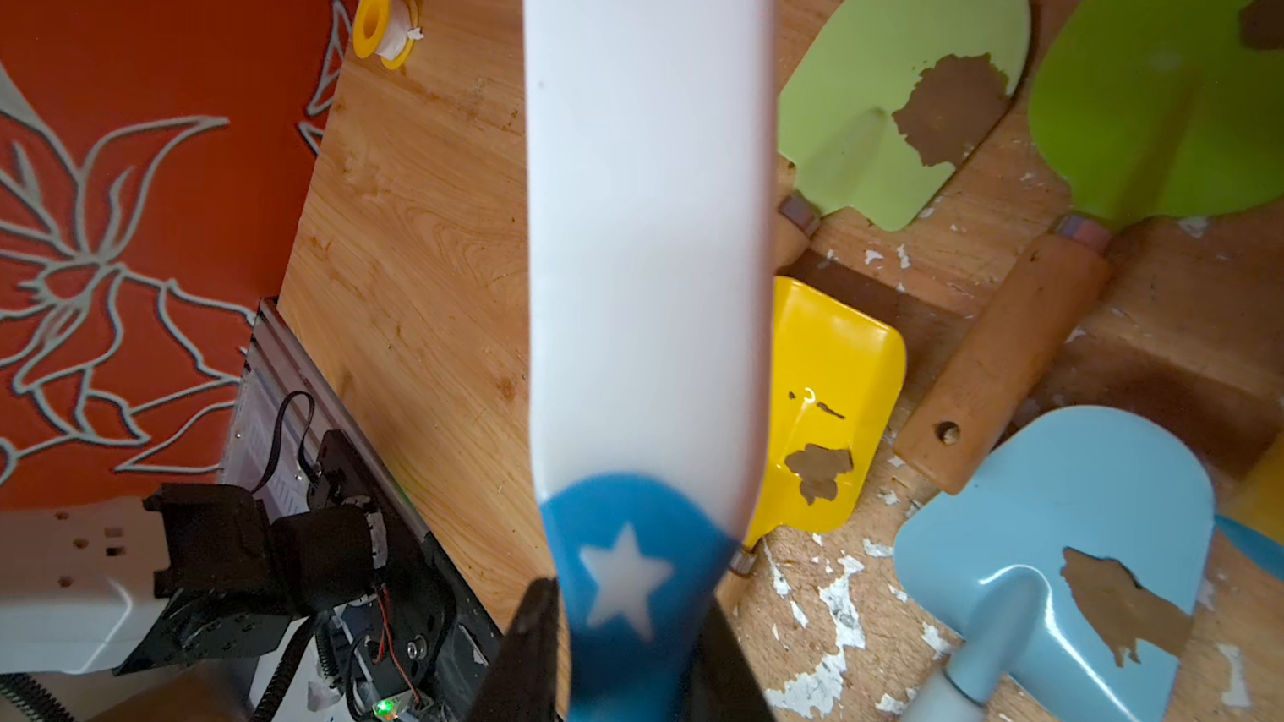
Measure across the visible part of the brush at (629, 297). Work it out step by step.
Actual span ≈ 2.8 cm
Edges: (530, 297), (771, 297)
Span in the image = 771 - 530 = 241 px
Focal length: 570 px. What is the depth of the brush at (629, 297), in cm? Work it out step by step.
Distance = focal length · actual span / span in the image = 570 · 2.8 / 241 = 6.6 cm
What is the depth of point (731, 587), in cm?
23.3
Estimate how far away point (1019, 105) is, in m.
0.198
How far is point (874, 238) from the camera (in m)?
0.226
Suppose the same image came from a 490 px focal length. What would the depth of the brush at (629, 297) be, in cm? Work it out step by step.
Distance = focal length · actual span / span in the image = 490 · 2.8 / 241 = 5.7 cm
